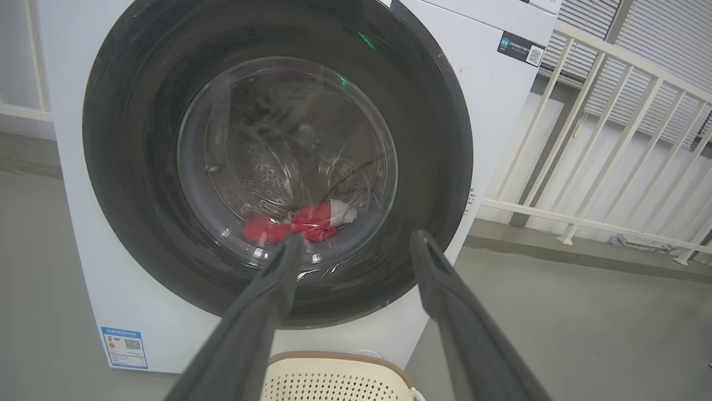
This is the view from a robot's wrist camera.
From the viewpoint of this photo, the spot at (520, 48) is 13.5 in away.
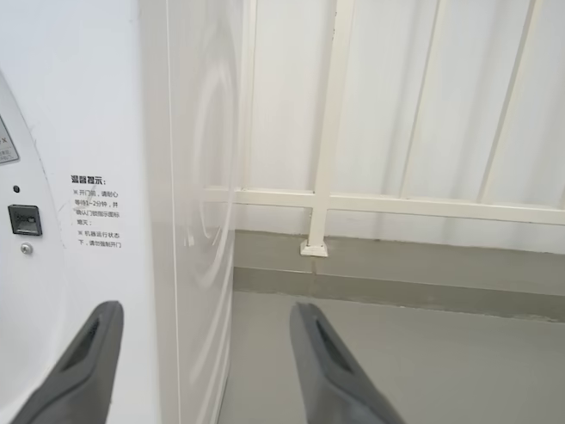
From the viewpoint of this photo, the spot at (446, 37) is 48.2 in away.
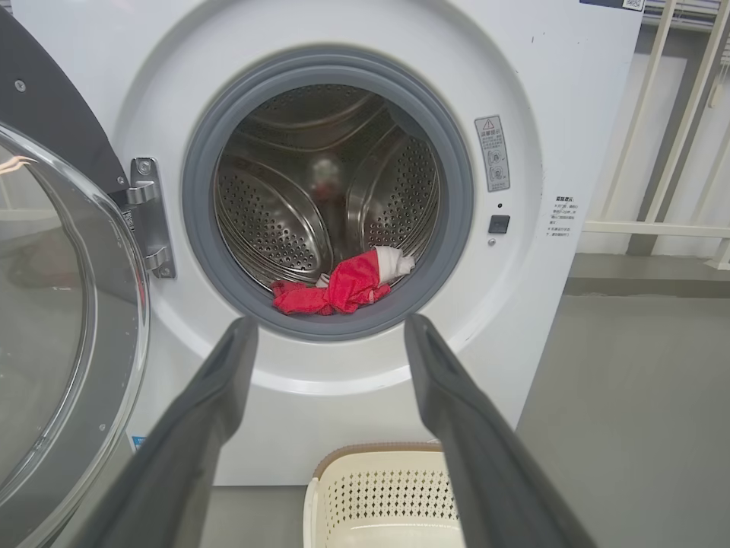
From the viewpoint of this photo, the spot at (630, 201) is 64.7 in away.
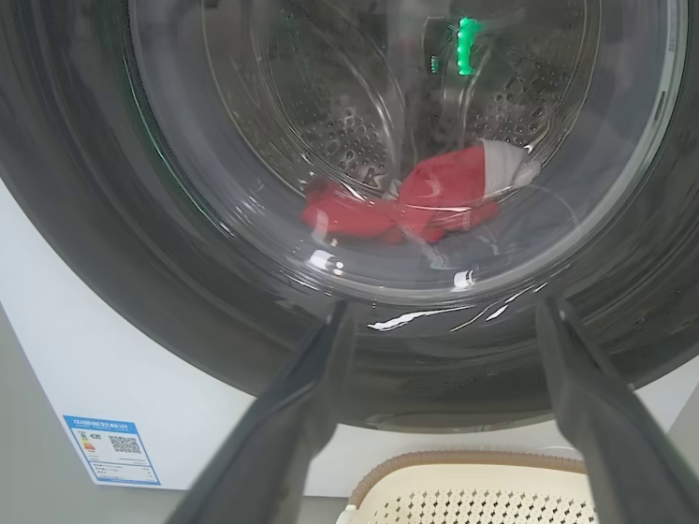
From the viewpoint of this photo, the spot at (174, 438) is 18.8 in away.
